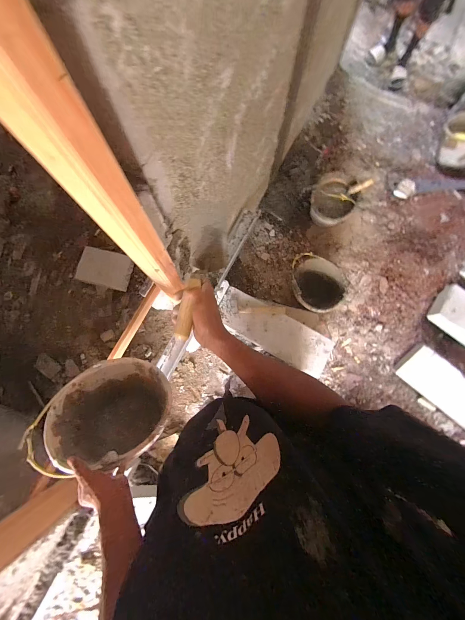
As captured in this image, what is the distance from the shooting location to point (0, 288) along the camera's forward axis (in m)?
1.396

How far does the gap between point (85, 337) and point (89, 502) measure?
1048 millimetres

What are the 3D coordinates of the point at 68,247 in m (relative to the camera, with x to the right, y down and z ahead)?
(-0.961, -0.370, 1.444)

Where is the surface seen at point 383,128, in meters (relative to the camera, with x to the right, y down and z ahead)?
(0.977, -1.180, 1.618)

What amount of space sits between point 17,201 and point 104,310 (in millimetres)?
928

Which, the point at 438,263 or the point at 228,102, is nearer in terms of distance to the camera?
the point at 228,102

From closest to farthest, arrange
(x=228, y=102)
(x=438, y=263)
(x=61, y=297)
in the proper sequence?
(x=228, y=102), (x=438, y=263), (x=61, y=297)

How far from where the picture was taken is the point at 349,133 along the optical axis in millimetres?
1577

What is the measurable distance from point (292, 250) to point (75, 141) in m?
1.321

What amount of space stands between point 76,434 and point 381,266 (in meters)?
1.518

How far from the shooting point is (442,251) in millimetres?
1279

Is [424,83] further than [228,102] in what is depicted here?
Yes

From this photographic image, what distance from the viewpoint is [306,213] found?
150.2 cm

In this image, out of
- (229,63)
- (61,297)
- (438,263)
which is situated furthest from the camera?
(61,297)

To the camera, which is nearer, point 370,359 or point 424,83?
point 370,359

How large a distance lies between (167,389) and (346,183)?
1.338m

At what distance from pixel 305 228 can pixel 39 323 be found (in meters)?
1.621

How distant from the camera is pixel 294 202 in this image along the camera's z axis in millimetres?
1499

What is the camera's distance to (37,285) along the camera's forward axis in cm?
141.6

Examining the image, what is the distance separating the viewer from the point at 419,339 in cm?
127.2

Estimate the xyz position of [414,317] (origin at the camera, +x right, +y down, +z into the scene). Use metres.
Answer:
(0.927, 0.036, 1.284)

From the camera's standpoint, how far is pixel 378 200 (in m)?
1.440

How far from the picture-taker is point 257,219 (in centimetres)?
144.3
